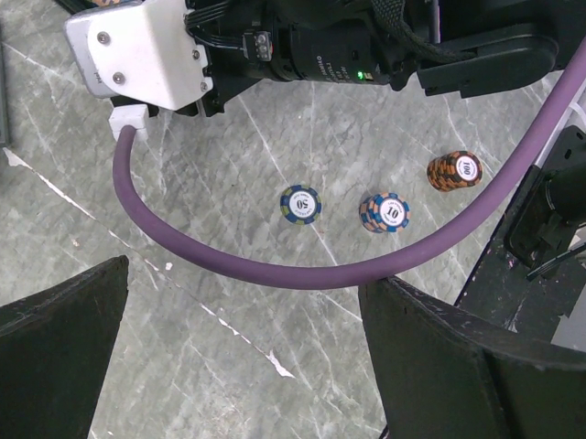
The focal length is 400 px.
How far apart, point to point, are the point at (395, 96) and the point at (472, 107) in inches? No need to be exact.
Straight line: 4 in.
Check the photo: how much farther is the point at (472, 107) than the point at (35, 29) in inches? No need to be exact.
That's about 6 in.
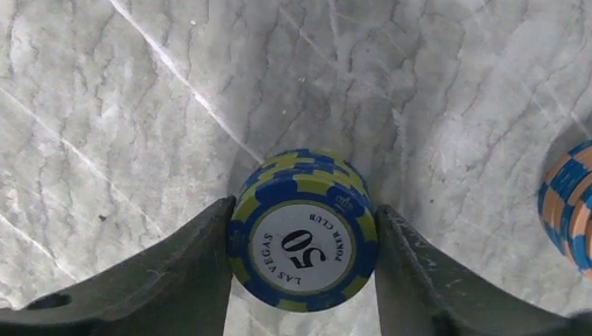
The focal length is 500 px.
How far apart, point to point, are the point at (7, 92) and the point at (225, 13) in inches? No need to be exact.
Straight line: 3 in.
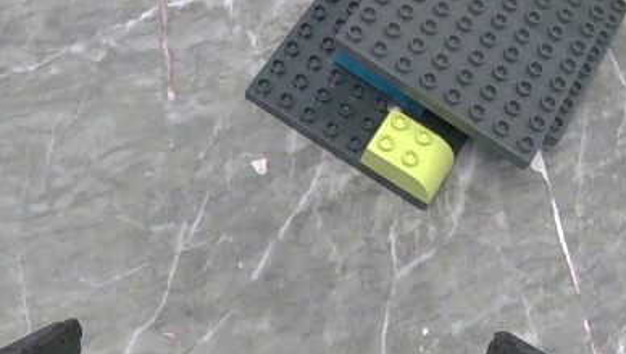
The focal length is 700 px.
How far apart, point to point, are the point at (329, 65) and the point at (444, 46) in inches? No need to be exact.
Straight line: 3 in.
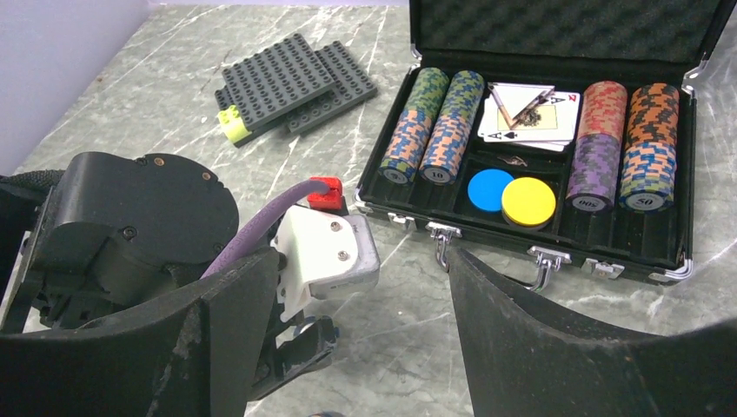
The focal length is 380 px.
How far apart, point to point, are the point at (595, 387) and the point at (34, 107) in inches? No need to be exact.
Straight line: 36 in.
